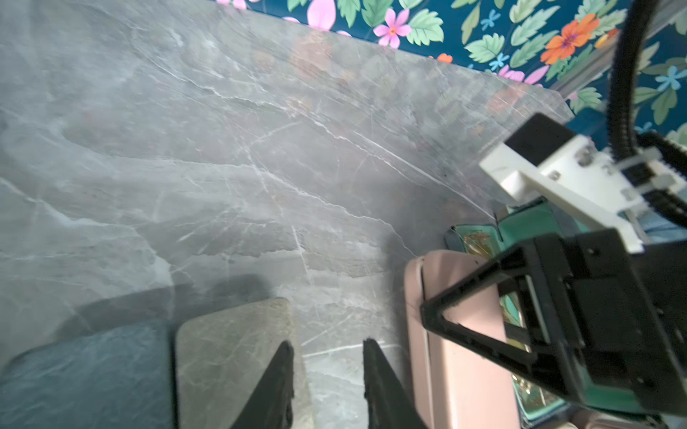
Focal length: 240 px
how far is it the grey case seen at <223, 353> to the pink case seen at <464, 371>
(Unit: mm) 150 mm
Say which is nearer to the lens: the pink case seen at <464, 371> or the surface at <157, 116>. the pink case seen at <464, 371>
Tell me the distance between the camera and the grey case seen at <223, 353>. (Unit: mm) 132 mm
